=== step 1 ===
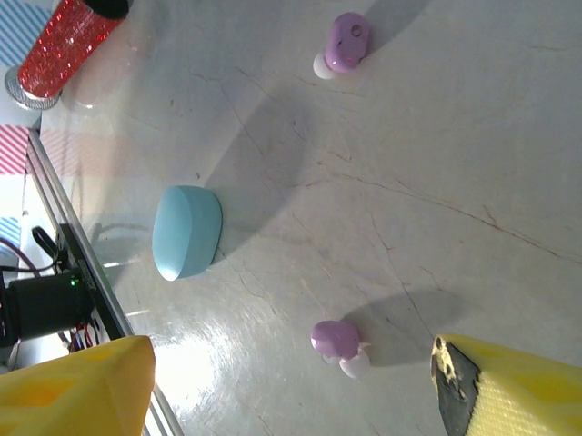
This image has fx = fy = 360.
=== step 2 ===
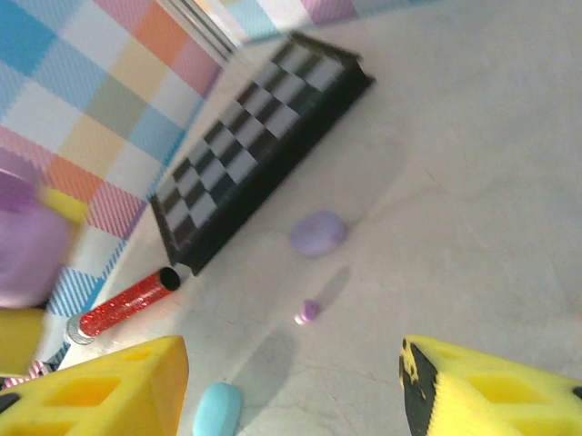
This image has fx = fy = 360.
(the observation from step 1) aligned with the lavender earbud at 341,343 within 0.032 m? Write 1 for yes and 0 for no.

0

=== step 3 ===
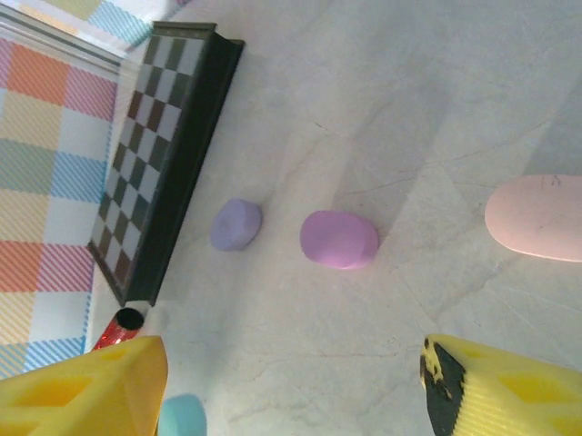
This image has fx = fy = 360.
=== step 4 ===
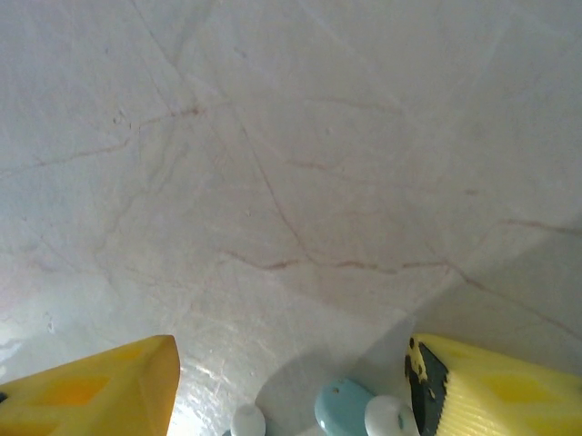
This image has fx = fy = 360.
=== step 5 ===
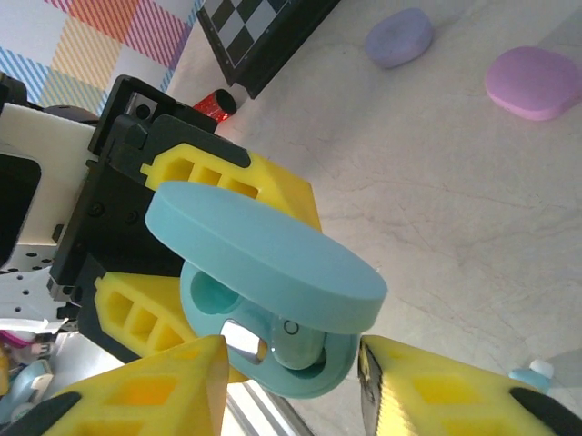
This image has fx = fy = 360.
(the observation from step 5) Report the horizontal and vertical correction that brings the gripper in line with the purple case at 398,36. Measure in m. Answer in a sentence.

To aim the arm at the purple case at 398,36, jog it 0.097 m right and 0.079 m up.

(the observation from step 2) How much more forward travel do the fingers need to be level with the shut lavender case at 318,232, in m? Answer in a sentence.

The axial distance from the jaws to the shut lavender case at 318,232 is 0.253 m.

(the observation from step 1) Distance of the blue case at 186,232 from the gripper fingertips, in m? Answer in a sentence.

The blue case at 186,232 sits 0.125 m from the gripper's fingertips.

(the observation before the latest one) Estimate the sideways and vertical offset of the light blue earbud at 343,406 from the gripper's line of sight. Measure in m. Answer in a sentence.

In the plane at right angles to the fingers, the tool must move to align with the light blue earbud at 343,406 by 0.014 m right and 0.018 m down.

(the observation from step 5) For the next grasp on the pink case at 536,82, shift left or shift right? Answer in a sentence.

With the gripper as reference, the pink case at 536,82 sits to the right.

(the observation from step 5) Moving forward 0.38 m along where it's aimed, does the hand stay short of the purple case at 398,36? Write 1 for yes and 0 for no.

0

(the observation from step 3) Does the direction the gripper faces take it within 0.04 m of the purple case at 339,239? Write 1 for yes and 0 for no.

0

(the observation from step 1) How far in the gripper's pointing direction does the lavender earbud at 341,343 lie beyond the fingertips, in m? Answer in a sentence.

The gripper's remaining advance to be level with the lavender earbud at 341,343 is 0.041 m.

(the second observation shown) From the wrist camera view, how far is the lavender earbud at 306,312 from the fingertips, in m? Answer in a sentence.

The Euclidean distance from the gripper fingertips to the lavender earbud at 306,312 is 0.263 m.

